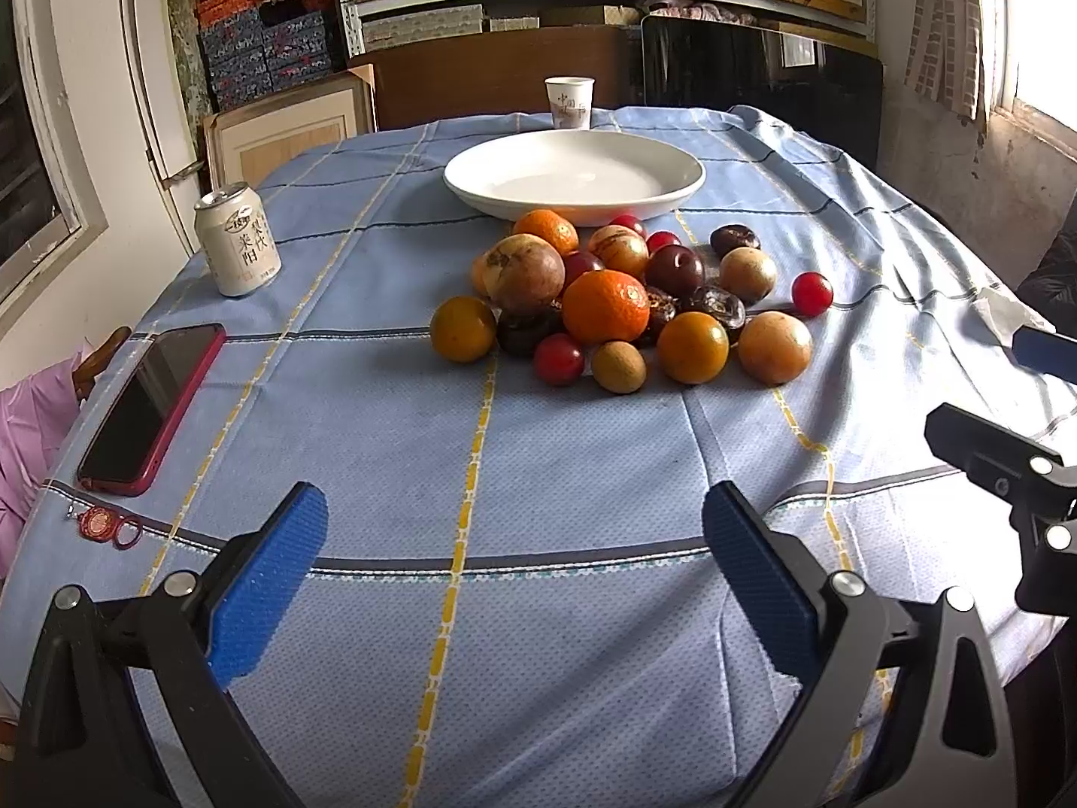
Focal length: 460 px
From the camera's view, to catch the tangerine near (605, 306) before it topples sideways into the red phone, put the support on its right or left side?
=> left
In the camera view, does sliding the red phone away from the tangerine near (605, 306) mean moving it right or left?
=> left
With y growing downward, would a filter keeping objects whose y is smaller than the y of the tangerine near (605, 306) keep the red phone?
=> no
